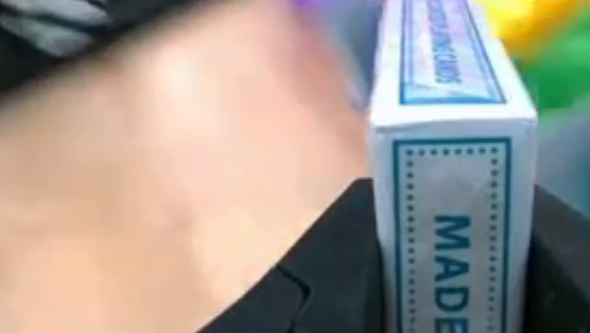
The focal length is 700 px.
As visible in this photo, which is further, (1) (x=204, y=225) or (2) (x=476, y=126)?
(1) (x=204, y=225)

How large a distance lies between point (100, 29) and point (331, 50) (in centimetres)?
18.0

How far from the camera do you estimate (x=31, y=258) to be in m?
0.40

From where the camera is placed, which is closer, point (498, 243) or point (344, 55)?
point (498, 243)

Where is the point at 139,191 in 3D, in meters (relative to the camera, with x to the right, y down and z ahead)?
(-0.086, 0.013, 0.409)

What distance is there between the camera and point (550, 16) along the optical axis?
274 mm

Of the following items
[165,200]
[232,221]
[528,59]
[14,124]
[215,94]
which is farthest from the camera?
[14,124]

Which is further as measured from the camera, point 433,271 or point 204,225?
point 204,225

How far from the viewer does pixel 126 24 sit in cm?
51.8

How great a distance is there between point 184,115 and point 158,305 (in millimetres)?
137

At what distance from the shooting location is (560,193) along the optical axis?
0.843 feet

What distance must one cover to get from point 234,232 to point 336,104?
0.317 feet

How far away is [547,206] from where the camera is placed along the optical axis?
9.0 centimetres

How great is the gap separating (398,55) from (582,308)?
0.139 ft

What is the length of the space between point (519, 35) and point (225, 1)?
0.30 meters

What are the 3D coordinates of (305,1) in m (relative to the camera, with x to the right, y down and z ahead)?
(0.008, -0.111, 0.460)

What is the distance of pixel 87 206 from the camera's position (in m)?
0.41

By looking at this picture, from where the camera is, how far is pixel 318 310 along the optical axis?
6.7 centimetres

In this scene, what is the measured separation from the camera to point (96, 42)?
515 mm

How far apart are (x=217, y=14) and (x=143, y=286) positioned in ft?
0.77

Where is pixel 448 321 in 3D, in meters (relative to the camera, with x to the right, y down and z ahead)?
(0.018, 0.018, 0.083)

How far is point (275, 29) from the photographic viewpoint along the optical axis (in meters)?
0.48

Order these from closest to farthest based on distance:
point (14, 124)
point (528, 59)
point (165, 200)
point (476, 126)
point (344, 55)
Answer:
point (476, 126) < point (528, 59) < point (344, 55) < point (165, 200) < point (14, 124)
